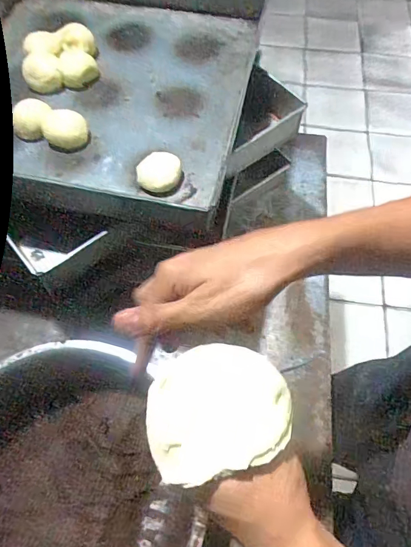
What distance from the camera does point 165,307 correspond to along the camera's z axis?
30.2cm

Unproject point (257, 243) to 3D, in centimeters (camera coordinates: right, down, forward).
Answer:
(3.9, -2.2, 31.0)

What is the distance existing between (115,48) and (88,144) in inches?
8.84

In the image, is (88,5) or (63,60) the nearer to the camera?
(63,60)

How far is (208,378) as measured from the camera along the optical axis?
26.0cm

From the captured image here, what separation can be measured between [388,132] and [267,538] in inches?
79.39

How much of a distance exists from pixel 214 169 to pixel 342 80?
1.858 metres

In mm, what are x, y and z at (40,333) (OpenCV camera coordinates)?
(-274, 99, 696)

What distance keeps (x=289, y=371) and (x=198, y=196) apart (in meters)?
0.321

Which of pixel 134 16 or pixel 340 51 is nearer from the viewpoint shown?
pixel 134 16

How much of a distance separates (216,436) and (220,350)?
5.3 centimetres

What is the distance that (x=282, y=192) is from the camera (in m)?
0.799

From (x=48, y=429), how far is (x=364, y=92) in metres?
2.058

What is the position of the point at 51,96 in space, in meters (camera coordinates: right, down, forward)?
(-0.234, -0.270, 0.638)

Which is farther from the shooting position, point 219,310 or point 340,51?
point 340,51

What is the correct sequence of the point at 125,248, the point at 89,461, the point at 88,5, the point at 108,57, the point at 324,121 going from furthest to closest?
the point at 324,121 > the point at 88,5 > the point at 108,57 > the point at 89,461 > the point at 125,248

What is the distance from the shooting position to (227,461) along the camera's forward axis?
0.241 meters

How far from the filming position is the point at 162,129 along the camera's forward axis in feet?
1.986

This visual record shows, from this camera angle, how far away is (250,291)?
301 millimetres

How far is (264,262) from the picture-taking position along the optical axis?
301mm

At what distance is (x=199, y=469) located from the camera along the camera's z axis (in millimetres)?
240

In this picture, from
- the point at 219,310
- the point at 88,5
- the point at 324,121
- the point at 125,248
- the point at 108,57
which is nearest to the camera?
the point at 219,310

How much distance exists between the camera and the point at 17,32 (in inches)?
31.27
